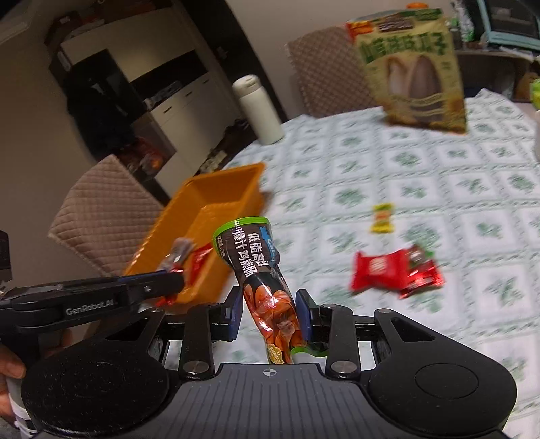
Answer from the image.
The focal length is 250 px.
> does the point at x=143, y=232 exceed 0.41 metres in distance from the camera
yes
> The point at x=205, y=118 is how far from the camera?
approx. 2.54 metres
> What is the true 3D distance from the point at x=150, y=31 to the point at x=195, y=91?
approx. 0.92 metres
> What's the depth of the point at x=142, y=118 in this frame?
approx. 1.94 metres
